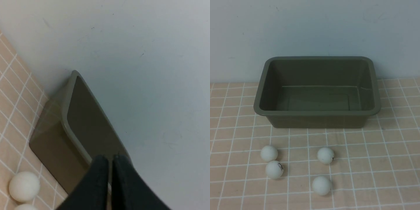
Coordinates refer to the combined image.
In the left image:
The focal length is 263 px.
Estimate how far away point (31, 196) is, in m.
0.351
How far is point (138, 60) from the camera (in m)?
0.581
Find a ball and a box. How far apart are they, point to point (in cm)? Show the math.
Ball: pixel (24, 186), depth: about 34.4 cm
Box: pixel (55, 137), depth: about 42.2 cm
Difference in the image plane: about 6.1 cm
Depth difference = 42.2 - 34.4 = 7.8 cm
Total distance = sqrt(difference in the image plane^2 + depth difference^2) = sqrt(6.1^2 + 7.8^2) = 9.9 cm
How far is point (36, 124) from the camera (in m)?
0.496
